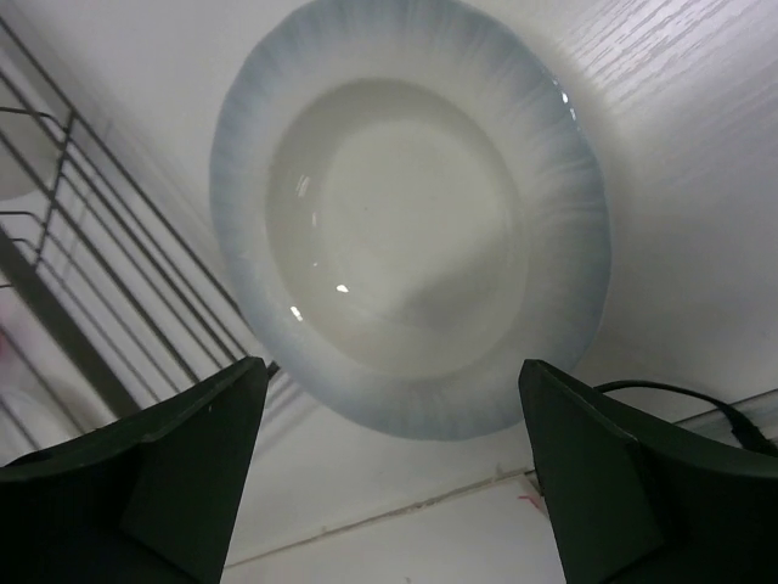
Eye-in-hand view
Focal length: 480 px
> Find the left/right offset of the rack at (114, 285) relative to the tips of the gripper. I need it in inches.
left 8.3 in
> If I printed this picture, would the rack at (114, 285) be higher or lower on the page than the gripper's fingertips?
higher
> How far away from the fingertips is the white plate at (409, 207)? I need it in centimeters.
9.1 cm
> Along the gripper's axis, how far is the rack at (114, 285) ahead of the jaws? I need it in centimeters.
16.3 cm
